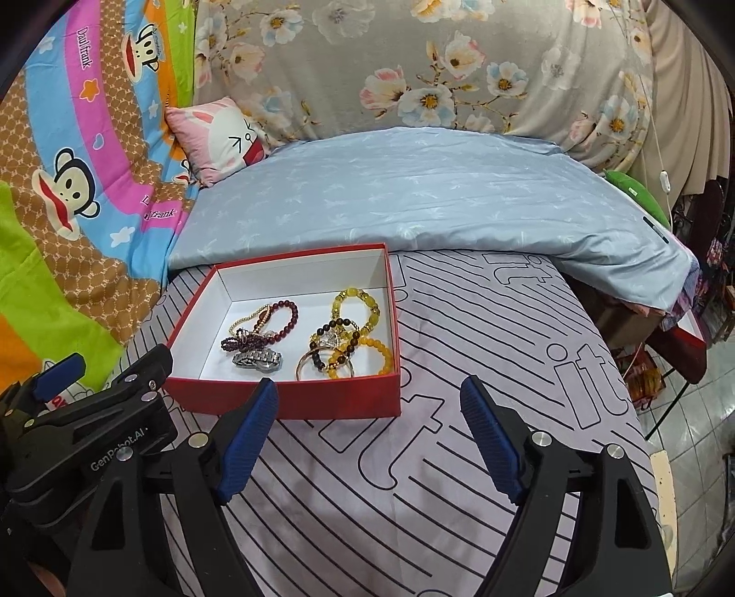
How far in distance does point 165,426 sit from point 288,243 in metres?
0.37

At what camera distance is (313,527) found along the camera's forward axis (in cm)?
16.7

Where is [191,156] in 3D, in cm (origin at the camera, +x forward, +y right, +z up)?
(70.8, -59.0, 50.5)

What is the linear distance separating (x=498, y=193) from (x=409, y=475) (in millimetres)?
537

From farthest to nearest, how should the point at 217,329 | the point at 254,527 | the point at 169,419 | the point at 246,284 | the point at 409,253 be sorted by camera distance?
the point at 409,253
the point at 246,284
the point at 217,329
the point at 254,527
the point at 169,419

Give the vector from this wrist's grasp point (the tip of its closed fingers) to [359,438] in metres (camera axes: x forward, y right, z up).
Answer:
(0.093, -0.009, -0.072)

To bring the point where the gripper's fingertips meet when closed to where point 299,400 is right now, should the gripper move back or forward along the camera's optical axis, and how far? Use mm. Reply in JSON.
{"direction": "forward", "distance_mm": 83}

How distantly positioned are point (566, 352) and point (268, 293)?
0.37 m

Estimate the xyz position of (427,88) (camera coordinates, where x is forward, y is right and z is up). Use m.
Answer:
(0.804, 0.214, 0.813)

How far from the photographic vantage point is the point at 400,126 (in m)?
0.95

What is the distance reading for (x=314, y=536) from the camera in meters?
0.16

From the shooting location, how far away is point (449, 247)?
402 mm

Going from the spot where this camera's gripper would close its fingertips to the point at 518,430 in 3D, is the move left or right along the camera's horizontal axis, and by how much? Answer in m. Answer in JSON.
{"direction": "right", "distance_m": 0.048}

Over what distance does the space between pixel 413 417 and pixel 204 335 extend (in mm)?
253

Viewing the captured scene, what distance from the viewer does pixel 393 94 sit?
83.7 cm

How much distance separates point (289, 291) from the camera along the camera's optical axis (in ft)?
1.19

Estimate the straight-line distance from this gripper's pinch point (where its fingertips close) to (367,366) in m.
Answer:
0.15

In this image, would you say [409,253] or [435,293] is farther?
[409,253]

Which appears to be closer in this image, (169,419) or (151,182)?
(169,419)

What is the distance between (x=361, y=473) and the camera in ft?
0.65

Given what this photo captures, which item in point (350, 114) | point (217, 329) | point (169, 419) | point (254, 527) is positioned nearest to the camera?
point (169, 419)

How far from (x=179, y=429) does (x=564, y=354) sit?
41.4 cm

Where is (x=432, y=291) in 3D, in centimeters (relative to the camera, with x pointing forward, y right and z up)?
(34.6, 7.7, 2.2)

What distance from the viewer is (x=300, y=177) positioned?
66.9 cm

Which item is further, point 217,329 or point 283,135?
point 283,135

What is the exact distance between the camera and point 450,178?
57.2cm

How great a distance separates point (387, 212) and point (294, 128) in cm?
82.5
